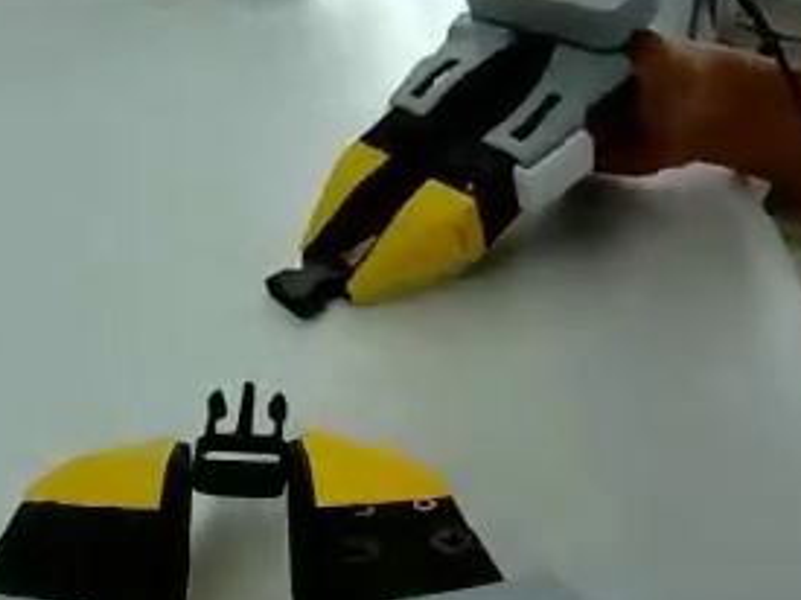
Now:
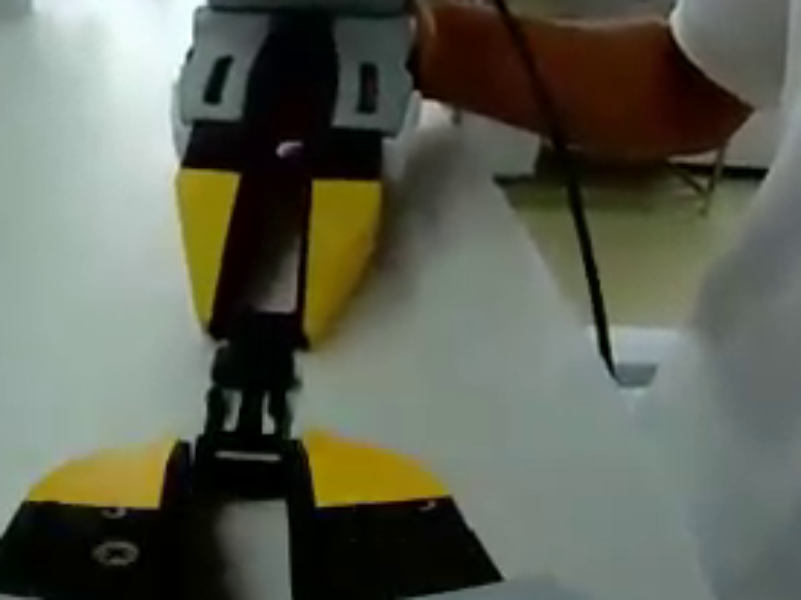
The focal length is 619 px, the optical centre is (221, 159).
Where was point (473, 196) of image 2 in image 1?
[766, 256]
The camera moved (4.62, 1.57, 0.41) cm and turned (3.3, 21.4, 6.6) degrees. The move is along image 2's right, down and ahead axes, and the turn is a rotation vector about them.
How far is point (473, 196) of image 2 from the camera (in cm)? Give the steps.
Match in image 1: (766, 256)
Lens distortion: too large to triangulate
Depth ≈ 25.8 cm
